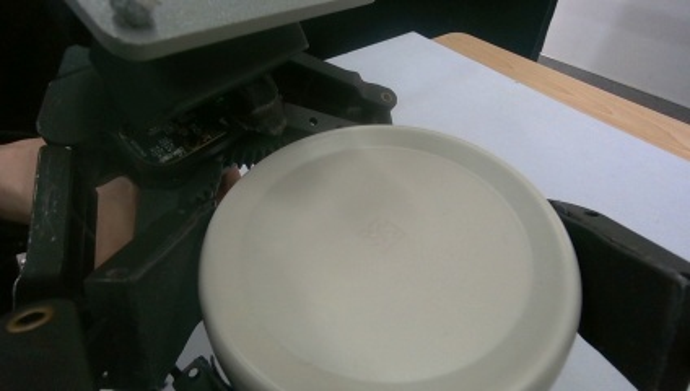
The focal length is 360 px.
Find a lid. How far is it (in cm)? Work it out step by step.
Pixel: (389, 281)
Endpoints: (202, 258), (573, 258)
Apparent size = 573 - 202 = 371 px
True size ~ 7.6 cm
Depth = focal length * true size / apparent size = 360 * 7.6 / 371 = 7.4 cm
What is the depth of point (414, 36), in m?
0.534
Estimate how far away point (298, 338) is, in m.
0.062
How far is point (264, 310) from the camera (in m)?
0.066
